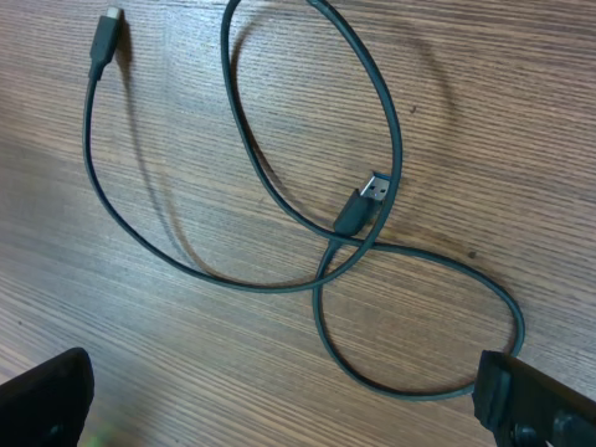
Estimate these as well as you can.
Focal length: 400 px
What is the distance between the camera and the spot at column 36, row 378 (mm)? 74 millimetres
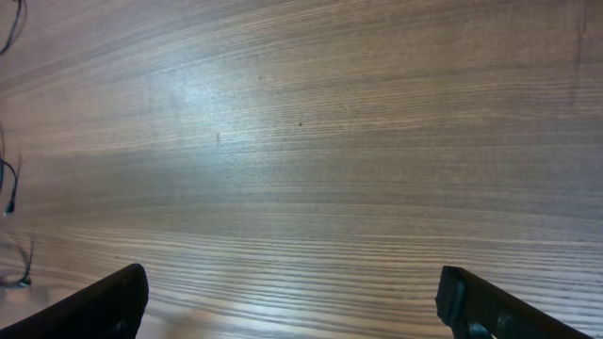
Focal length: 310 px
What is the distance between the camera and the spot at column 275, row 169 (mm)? 376 millimetres
